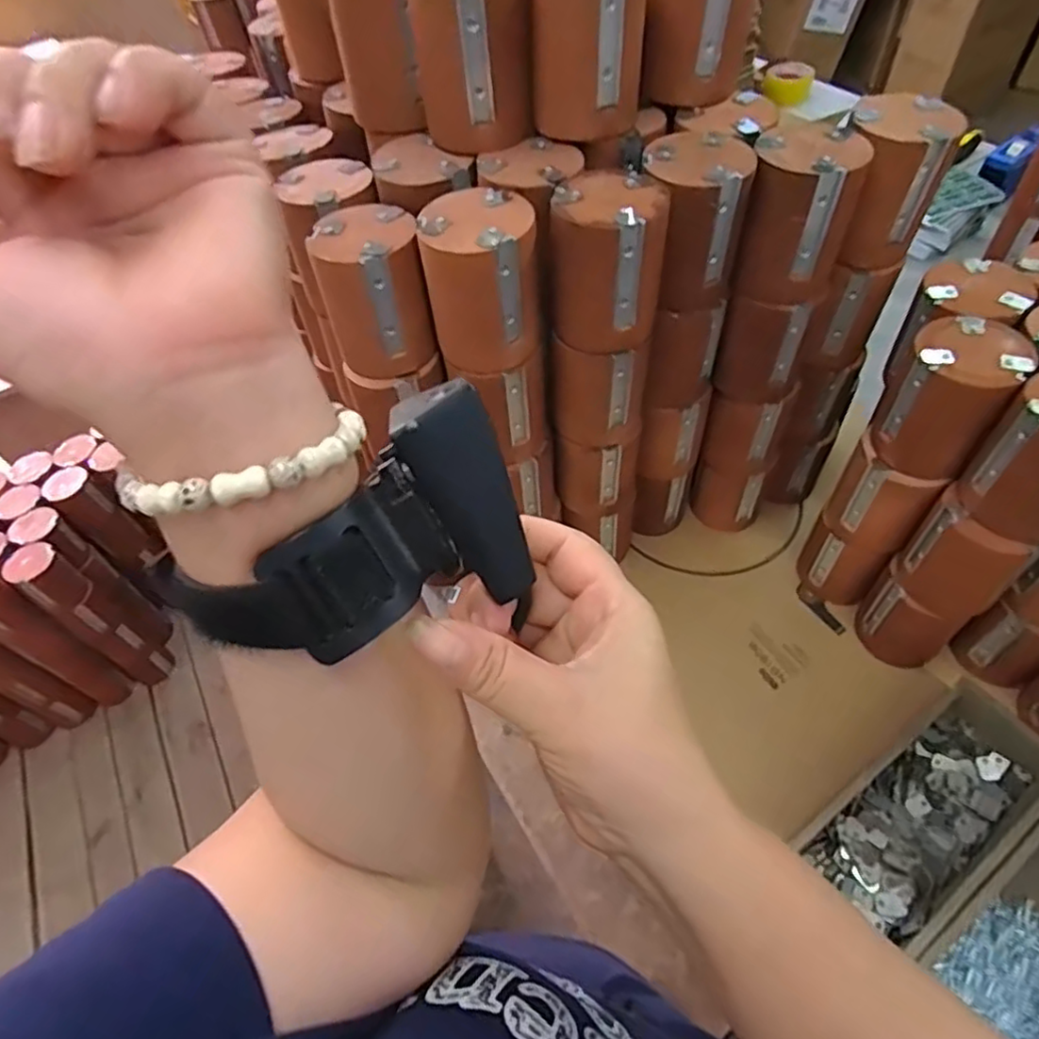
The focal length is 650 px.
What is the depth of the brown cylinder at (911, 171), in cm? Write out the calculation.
Endpoints: (903, 92), (886, 267)
Real size ≈ 14.0 cm
Apparent size = √((903 − 886)² + (267 − 92)²) = 176 px
Distance = focal length × real size ÷ apparent size = 650 × 14.0 ÷ 176 = 51.7 cm
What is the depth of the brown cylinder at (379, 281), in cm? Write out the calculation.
Endpoints: (356, 205), (387, 380)
Real size ≈ 13.7 cm
Apparent size = √((387 − 356)² + (380 − 205)²) = 178 px
Distance = focal length × real size ÷ apparent size = 650 × 13.7 ÷ 178 = 50.0 cm
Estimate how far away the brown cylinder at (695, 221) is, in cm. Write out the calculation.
Endpoints: (691, 131), (712, 305)
Real size ≈ 13.3 cm
Apparent size = √((712 − 691)² + (305 − 131)²) = 175 px
Distance = focal length × real size ÷ apparent size = 650 × 13.3 ÷ 175 = 49.4 cm
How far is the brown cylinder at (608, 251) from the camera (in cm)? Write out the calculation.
Endpoints: (615, 171), (598, 354)
Real size ≈ 13.2 cm
Apparent size = √((615 − 598)² + (354 − 171)²) = 184 px
Distance = focal length × real size ÷ apparent size = 650 × 13.2 ÷ 184 = 46.6 cm
